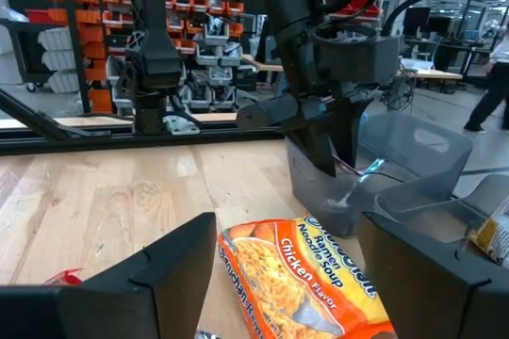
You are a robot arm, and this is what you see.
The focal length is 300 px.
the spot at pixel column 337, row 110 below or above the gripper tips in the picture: Above.
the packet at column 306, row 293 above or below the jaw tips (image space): Below.
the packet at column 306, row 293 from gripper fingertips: 14.2 cm.
